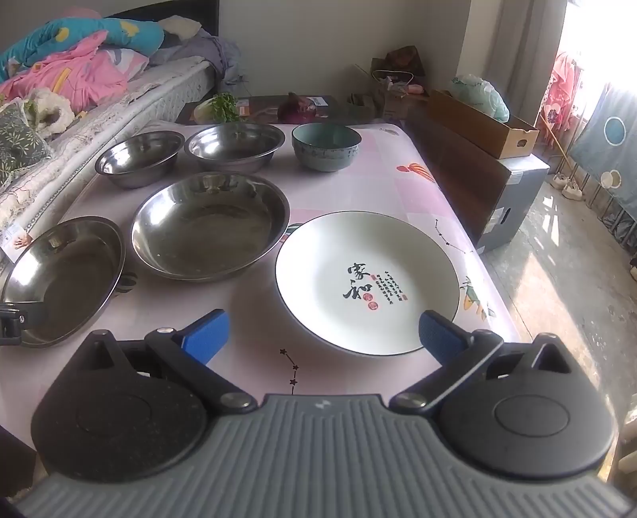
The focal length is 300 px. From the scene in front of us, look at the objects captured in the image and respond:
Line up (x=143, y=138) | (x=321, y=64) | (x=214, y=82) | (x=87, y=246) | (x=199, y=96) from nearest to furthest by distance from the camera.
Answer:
1. (x=87, y=246)
2. (x=143, y=138)
3. (x=199, y=96)
4. (x=214, y=82)
5. (x=321, y=64)

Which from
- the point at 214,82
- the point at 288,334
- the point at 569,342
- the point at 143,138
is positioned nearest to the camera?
the point at 288,334

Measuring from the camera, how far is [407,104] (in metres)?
1.592

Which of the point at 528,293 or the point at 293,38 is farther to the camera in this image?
the point at 293,38

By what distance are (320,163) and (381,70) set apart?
5.311ft

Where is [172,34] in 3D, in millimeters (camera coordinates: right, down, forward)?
(-892, -1236, 1275)

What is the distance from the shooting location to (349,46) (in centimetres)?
167.4

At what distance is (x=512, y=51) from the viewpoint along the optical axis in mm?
1075

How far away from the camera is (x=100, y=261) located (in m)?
0.296

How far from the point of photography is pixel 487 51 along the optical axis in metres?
1.186

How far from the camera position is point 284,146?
54.6 cm

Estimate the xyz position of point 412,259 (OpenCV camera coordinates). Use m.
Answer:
(0.101, 0.019, 0.327)

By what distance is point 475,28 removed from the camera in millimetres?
1101

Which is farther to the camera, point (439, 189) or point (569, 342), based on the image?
point (569, 342)

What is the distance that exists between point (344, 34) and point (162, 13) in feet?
4.022

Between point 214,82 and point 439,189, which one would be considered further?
point 214,82

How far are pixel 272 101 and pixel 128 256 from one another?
80.4cm

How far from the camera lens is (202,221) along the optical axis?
14.47 inches

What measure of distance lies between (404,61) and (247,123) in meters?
1.560

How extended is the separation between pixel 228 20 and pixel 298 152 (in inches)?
68.17

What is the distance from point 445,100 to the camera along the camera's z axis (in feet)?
3.179

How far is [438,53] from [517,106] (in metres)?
0.577

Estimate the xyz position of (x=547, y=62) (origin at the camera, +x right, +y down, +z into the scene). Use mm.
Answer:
(1067, -858, 907)
